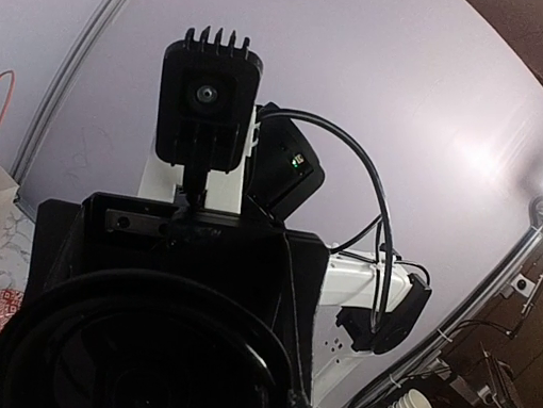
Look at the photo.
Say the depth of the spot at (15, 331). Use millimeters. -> roughly 70 millimeters
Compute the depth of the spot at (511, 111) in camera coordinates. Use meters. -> roughly 0.627 meters
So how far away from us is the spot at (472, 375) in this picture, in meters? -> roughly 0.730 meters
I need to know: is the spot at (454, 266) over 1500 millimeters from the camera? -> nope
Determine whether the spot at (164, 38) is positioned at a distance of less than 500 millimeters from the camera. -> nope
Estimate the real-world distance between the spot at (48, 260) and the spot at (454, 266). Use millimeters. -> roughly 771 millimeters
